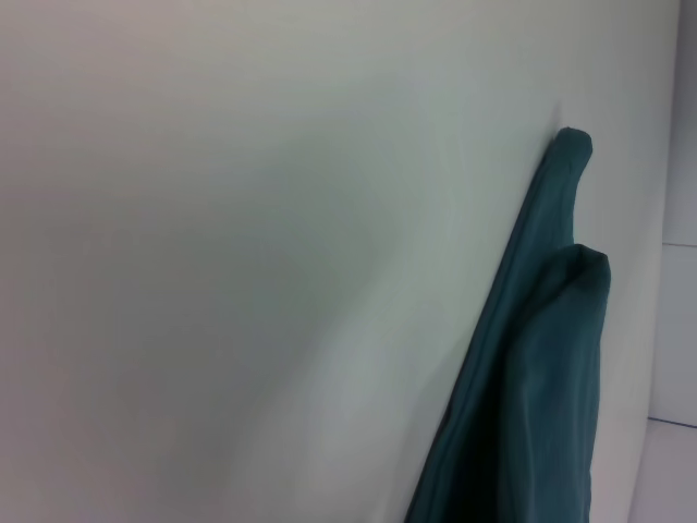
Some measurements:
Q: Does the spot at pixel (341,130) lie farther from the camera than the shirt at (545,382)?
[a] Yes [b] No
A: b
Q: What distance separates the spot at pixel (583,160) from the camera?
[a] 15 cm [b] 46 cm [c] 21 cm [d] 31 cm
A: d
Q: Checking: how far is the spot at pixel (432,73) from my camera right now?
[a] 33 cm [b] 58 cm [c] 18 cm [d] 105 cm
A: c
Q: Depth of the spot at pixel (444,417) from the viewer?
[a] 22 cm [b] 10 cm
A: a
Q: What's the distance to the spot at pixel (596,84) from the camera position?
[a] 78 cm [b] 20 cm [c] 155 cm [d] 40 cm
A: d
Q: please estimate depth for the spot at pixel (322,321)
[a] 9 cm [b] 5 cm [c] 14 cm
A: c
